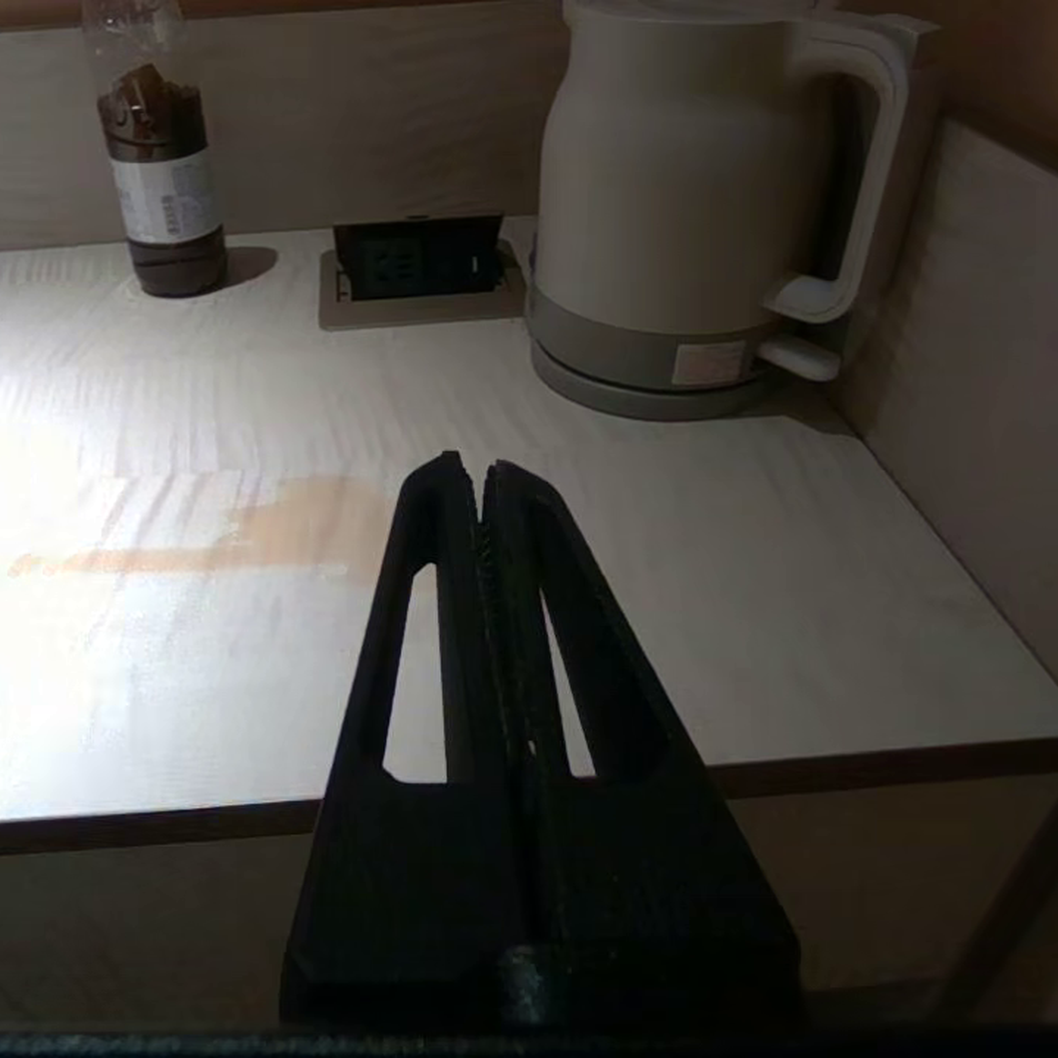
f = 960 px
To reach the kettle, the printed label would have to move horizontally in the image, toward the right.
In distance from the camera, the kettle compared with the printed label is closer.
